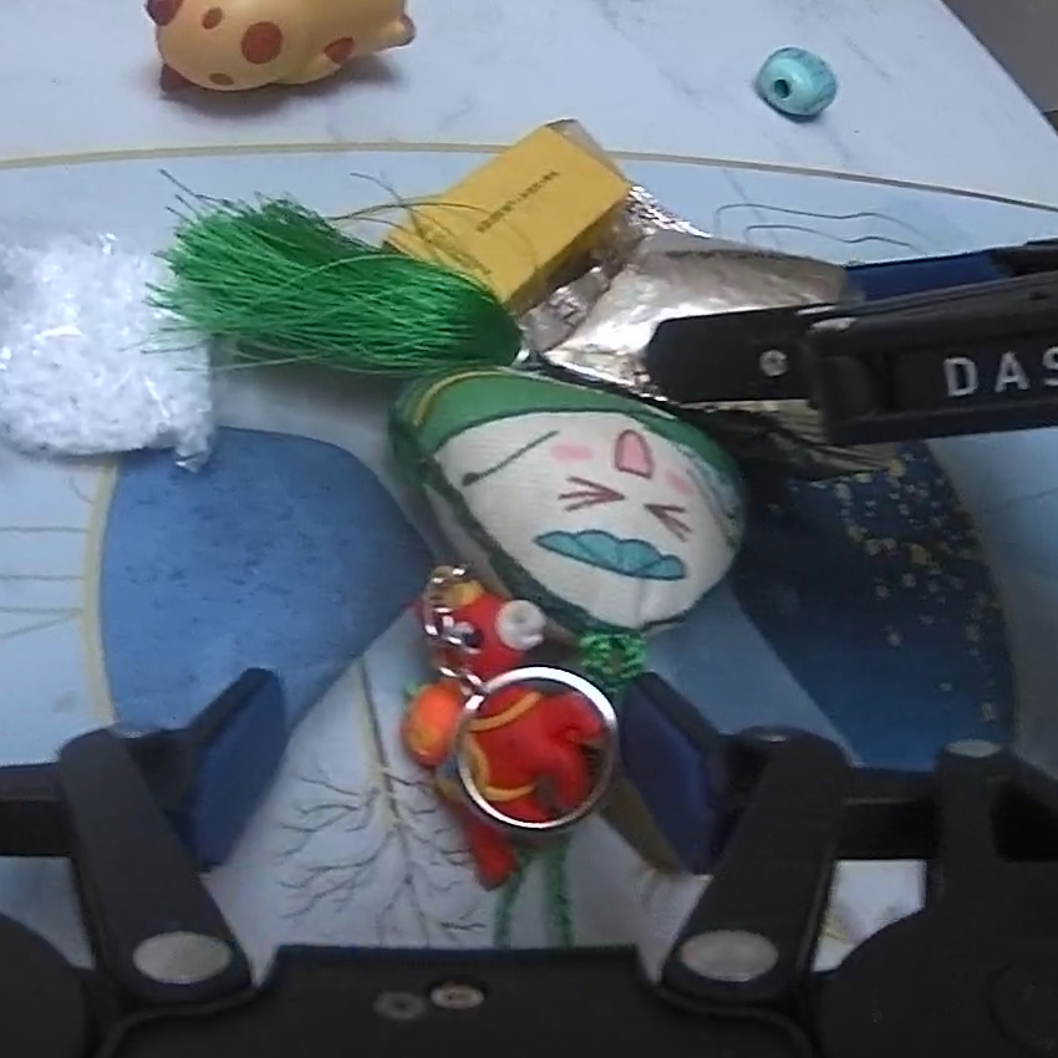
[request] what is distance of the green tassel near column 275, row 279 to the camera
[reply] 18.5 centimetres
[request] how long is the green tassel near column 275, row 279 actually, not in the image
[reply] 7.0 centimetres
